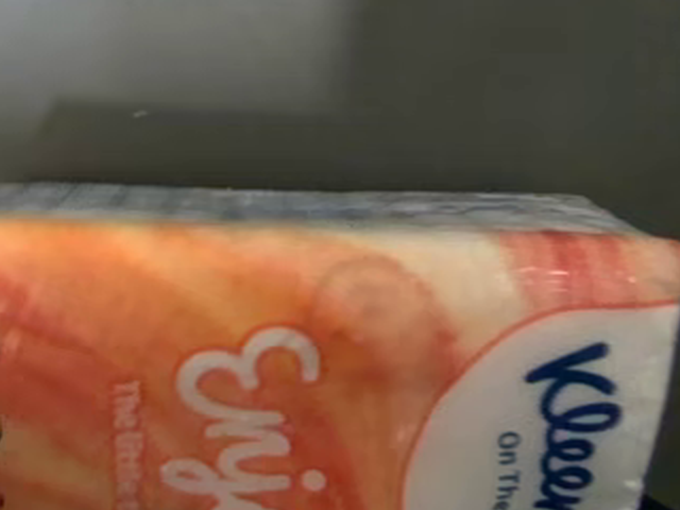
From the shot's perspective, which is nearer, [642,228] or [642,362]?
[642,362]

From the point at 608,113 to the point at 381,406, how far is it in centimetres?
4.6

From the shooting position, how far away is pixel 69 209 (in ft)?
0.212

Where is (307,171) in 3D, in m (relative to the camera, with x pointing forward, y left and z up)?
(0.084, 0.004, 0.010)

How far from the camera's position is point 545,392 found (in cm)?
6.9

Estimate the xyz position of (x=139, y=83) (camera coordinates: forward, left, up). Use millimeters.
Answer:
(78, 24, 20)

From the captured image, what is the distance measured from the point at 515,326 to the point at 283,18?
0.042 meters

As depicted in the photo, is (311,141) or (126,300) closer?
(126,300)

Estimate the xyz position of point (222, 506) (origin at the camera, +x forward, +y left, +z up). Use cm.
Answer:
(6.8, 1.2, -2.5)

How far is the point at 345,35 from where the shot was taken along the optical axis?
0.264ft

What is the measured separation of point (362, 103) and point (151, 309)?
3.6cm

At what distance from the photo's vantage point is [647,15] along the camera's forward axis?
8.5 cm

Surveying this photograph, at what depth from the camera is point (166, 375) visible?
2.52 inches

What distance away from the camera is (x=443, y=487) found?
70 millimetres

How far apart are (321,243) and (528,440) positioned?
28mm

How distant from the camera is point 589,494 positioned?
0.073m

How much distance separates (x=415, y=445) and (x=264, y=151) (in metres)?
0.037

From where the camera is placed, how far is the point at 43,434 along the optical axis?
0.064 metres

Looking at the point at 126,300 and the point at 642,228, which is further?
the point at 642,228

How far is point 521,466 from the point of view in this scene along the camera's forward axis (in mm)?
71
